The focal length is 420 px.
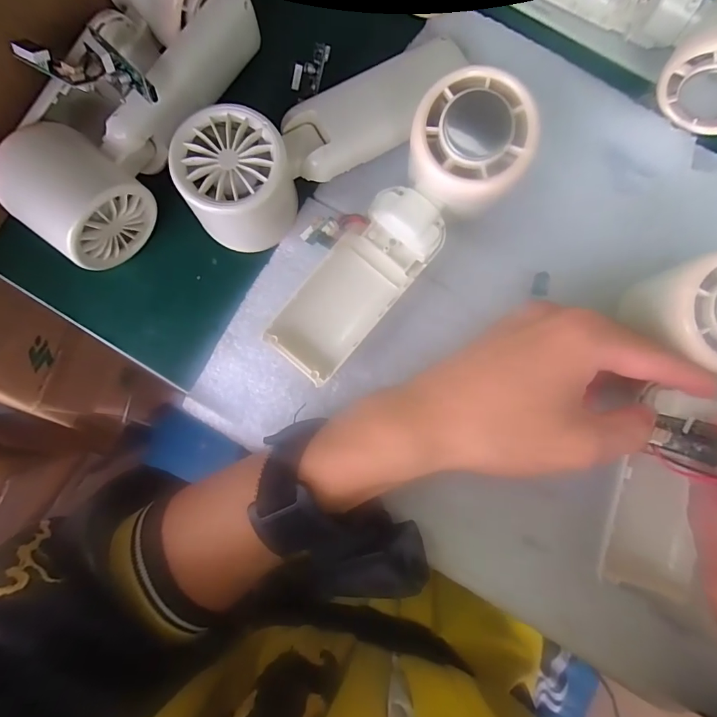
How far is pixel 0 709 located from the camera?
151 millimetres

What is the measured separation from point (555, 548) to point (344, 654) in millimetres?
145

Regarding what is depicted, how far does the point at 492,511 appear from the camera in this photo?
23.7 cm

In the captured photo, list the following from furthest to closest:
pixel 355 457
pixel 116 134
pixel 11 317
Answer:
pixel 11 317 > pixel 116 134 > pixel 355 457

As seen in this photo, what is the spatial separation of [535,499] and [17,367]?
1.648 ft

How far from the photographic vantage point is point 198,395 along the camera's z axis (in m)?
0.246

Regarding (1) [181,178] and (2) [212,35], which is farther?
(2) [212,35]

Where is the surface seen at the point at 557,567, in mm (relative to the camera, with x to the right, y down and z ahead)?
(108, 113, 229)

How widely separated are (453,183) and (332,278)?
7.4 centimetres

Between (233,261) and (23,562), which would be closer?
(23,562)

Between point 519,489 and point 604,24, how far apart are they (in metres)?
0.275

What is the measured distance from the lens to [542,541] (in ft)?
0.758

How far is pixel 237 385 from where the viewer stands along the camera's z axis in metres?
0.245

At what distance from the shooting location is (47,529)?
0.220 metres

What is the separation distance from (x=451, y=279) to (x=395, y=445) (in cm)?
10.7

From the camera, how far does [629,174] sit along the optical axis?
241mm

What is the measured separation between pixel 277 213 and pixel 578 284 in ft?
0.568

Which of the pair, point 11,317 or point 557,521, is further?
point 11,317

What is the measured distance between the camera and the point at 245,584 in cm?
21.0

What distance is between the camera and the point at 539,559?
231 mm

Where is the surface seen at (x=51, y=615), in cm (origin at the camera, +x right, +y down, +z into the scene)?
(-13.1, 11.0, 18.0)

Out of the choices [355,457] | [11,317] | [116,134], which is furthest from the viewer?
[11,317]

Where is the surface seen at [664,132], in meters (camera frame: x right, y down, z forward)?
(0.173, -0.128, 0.239)
